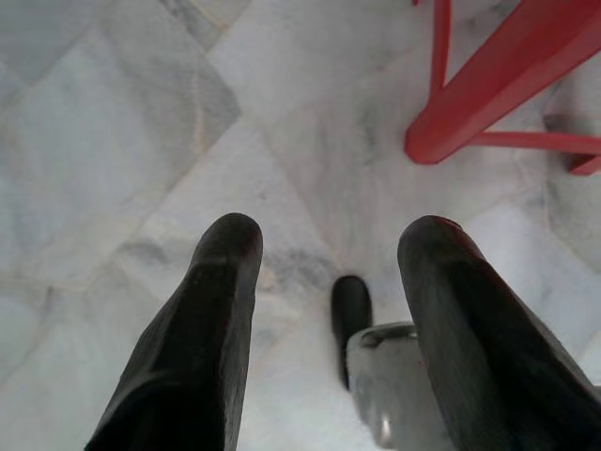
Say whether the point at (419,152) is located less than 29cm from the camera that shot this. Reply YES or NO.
NO.
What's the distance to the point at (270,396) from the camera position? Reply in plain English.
It's roughly 68.3cm from the lens.
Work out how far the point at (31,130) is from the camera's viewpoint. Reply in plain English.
Estimated at 73.5cm.
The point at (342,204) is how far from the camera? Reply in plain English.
I'd estimate 69.2cm.
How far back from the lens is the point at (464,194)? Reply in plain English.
Approximately 68.5cm.
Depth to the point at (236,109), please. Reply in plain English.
70.8cm or so.
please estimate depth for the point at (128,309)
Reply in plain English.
Maybe 70.3cm.
